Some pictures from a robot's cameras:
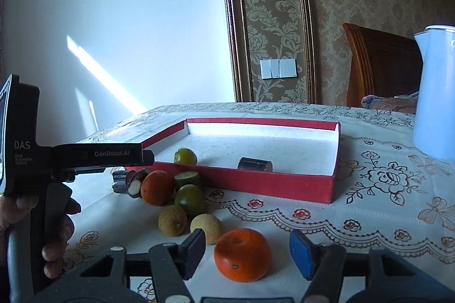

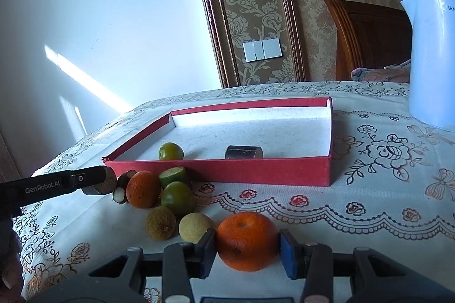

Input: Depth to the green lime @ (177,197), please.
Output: About 0.218 metres
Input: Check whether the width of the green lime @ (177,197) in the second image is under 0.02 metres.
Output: No
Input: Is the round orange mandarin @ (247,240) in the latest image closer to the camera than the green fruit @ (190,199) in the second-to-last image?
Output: Yes
